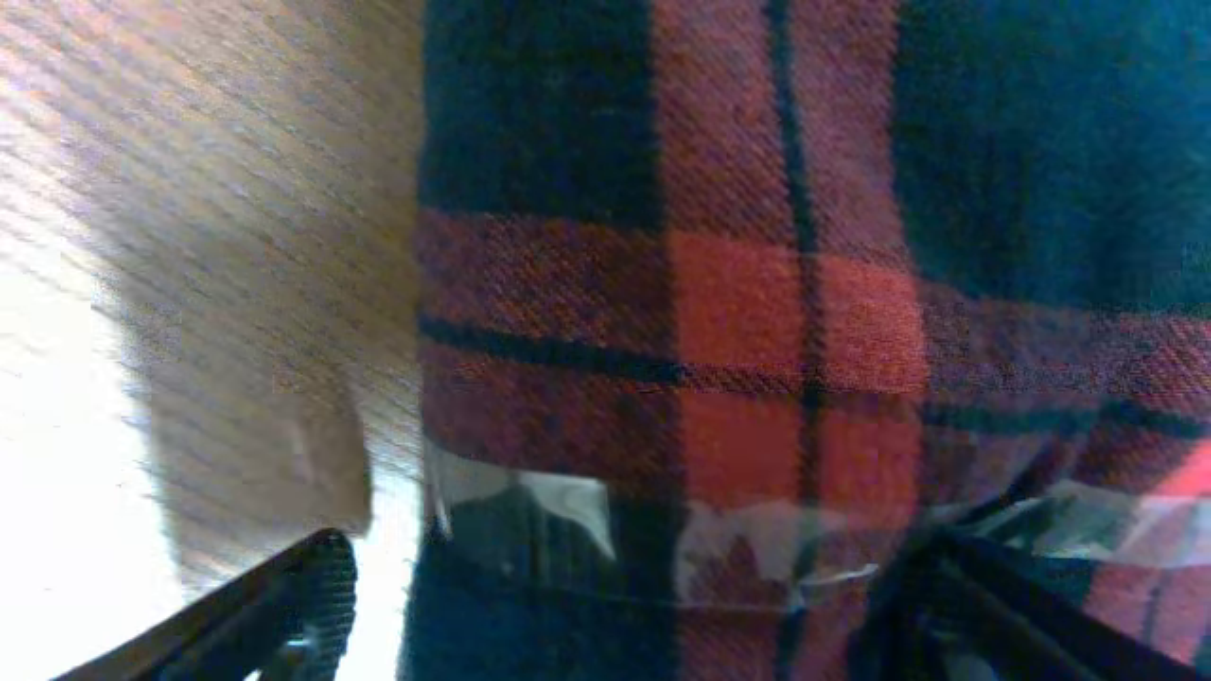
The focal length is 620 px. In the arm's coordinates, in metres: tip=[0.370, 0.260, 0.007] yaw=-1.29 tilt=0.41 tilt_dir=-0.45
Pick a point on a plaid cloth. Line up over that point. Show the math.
Plaid cloth: pixel (754, 294)
Where the gripper would land: (602, 559)
Gap right in the picture ≈ 0.012 m
Gap up in the picture ≈ 0.044 m
Picture right, in the arm's axes = (cos(yaw), sin(yaw)) = (cos(-1.29), sin(-1.29)) = (0.277, -0.961)
Picture up, in the arm's axes = (-sin(yaw), cos(yaw)) = (0.961, 0.277)
Move = gap right · picture right + gap up · picture up = 0.012 · (0.277, -0.961) + 0.044 · (0.961, 0.277) = (0.046, 0.001) m
Target = tip + move = (0.370, 0.260) + (0.046, 0.001) = (0.416, 0.261) m
Length of the move = √(0.046² + 0.001²) = 0.046 m
Lined up before the move (within 0.02 m)? 0.046 ≥ 0.02, so no
